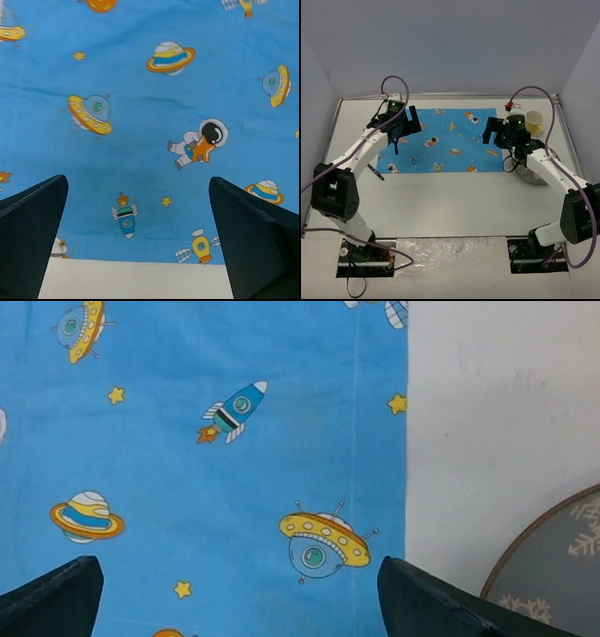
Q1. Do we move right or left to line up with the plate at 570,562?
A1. right

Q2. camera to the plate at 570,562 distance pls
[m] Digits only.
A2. 0.24

